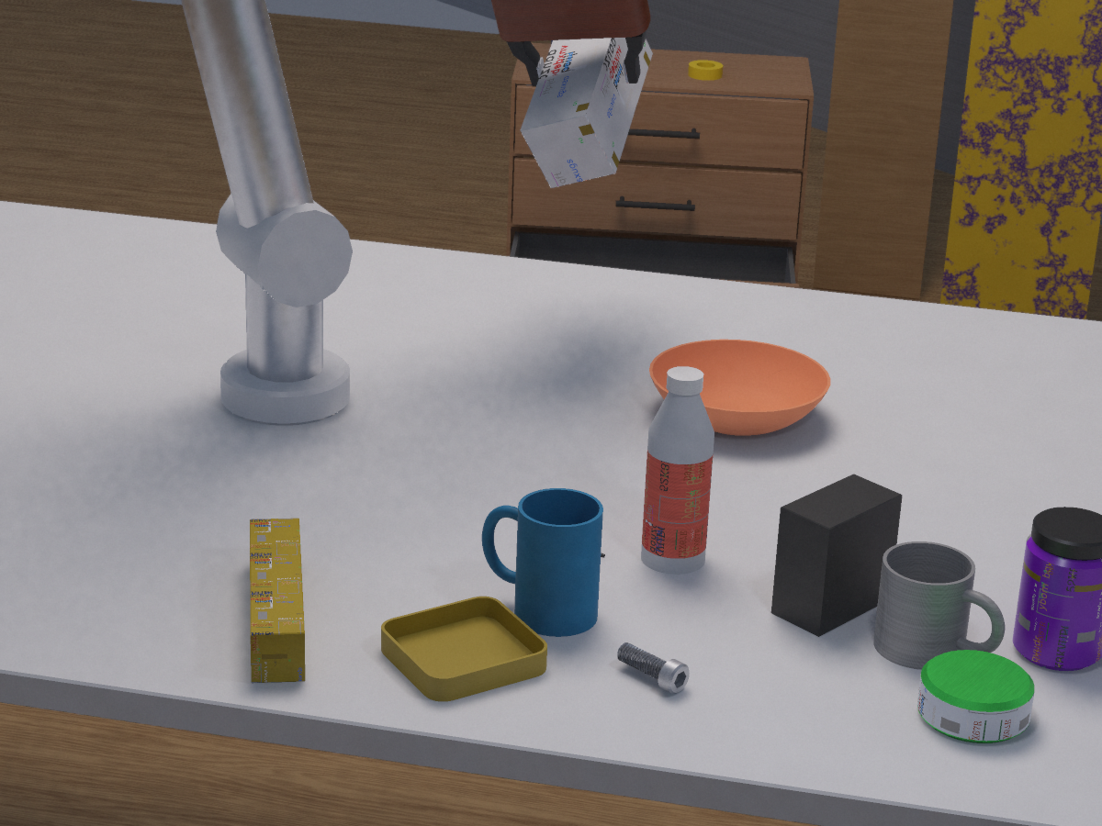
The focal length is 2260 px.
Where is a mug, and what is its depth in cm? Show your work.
Pixel: (928, 604)
Edge pixels: (878, 600), (1002, 614)
Apparent size = sqrt((1002 - 878)^2 + (614 - 600)^2) = 125 px
True size ≈ 9.7 cm
Distance = focal length * true size / apparent size = 2260 * 9.7 / 125 = 175.4 cm
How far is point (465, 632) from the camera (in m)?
1.794
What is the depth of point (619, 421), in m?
2.176
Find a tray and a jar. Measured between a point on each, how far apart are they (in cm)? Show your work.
Tray: at (463, 648), depth ≈ 177.2 cm
Jar: at (1062, 590), depth ≈ 174.6 cm
Difference across the image ≈ 46.6 cm
Depth difference = 177.2 - 174.6 = 2.6 cm
Total distance = sqrt(difference across the image^2 + depth difference^2) = sqrt(46.6^2 + 2.6^2) = 46.7 cm
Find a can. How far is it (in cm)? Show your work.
Pixel: (975, 697)
Edge pixels: (919, 688), (1032, 704)
Apparent size = sqrt((1032 - 919)^2 + (704 - 688)^2) = 114 px
True size ≈ 8.3 cm
Distance = focal length * true size / apparent size = 2260 * 8.3 / 114 = 164.5 cm
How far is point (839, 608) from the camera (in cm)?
182.2
